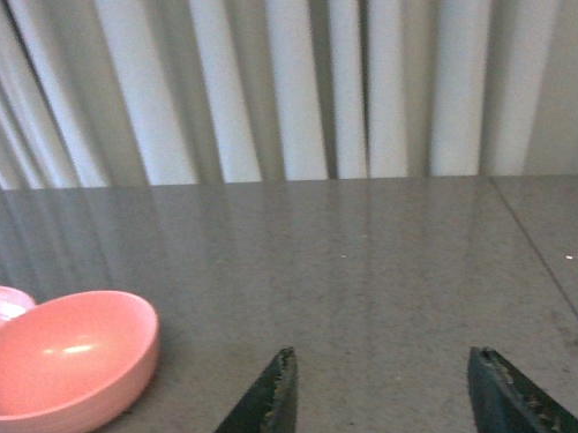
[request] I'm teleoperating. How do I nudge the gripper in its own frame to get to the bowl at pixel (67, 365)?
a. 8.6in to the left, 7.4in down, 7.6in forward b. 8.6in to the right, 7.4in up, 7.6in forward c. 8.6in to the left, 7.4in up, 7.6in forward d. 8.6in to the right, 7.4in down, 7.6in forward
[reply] a. 8.6in to the left, 7.4in down, 7.6in forward
